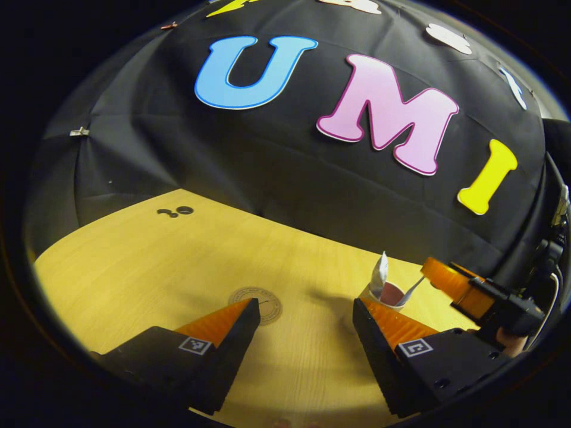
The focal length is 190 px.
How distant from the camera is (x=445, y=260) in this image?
0.531 meters

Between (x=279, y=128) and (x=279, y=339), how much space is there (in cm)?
51.7

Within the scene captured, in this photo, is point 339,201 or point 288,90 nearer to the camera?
point 288,90

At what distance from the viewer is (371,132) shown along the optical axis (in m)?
0.407

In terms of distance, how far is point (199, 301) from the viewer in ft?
0.839

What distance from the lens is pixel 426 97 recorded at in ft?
1.041

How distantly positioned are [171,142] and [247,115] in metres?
0.301

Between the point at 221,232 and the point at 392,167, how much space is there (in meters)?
0.495

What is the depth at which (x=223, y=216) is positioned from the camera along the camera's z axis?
0.570 meters

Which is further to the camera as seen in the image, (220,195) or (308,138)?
(220,195)

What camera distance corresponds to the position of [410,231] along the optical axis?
51.8 centimetres

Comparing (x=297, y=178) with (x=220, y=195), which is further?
(x=220, y=195)

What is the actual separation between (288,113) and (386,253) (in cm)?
59.0

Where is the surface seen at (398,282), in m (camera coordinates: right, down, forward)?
(0.312, 0.219, 0.436)

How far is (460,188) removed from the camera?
0.400 metres

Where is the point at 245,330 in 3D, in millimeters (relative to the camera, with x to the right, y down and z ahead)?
(-31, 93, 110)

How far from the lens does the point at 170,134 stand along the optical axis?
0.512 meters
